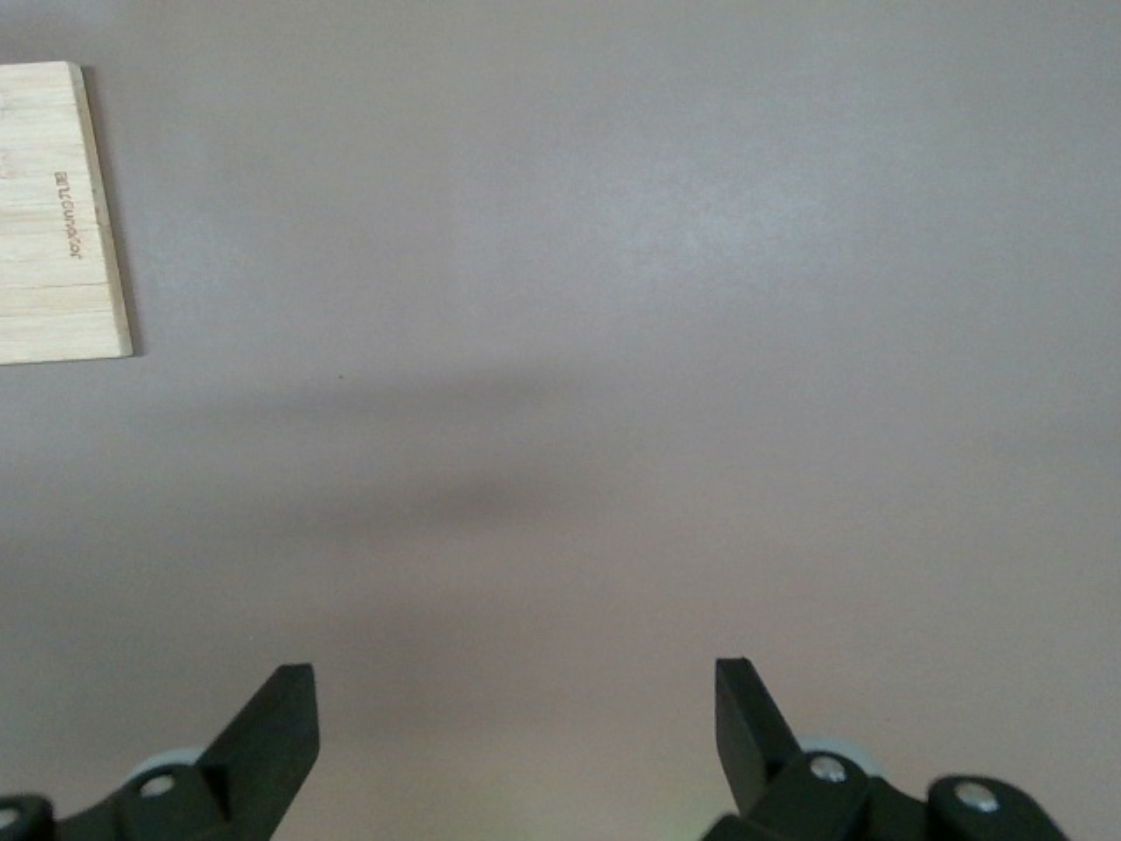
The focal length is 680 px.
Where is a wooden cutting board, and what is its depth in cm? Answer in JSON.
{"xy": [60, 279], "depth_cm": 57.5}
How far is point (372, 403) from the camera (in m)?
0.60
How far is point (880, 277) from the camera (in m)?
0.56
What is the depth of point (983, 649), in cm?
62.7
